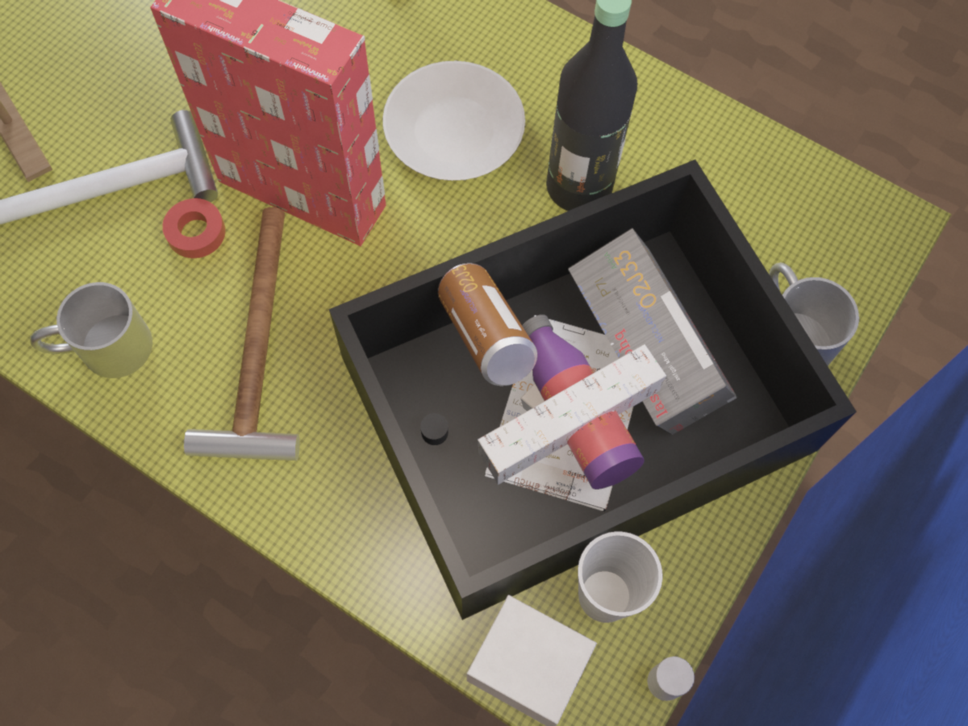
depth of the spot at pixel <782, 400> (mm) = 1092
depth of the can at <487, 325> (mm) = 952
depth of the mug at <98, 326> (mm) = 1131
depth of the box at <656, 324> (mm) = 1048
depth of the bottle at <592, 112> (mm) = 1025
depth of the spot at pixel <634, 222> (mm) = 1123
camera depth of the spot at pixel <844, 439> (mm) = 2096
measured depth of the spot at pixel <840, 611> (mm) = 1205
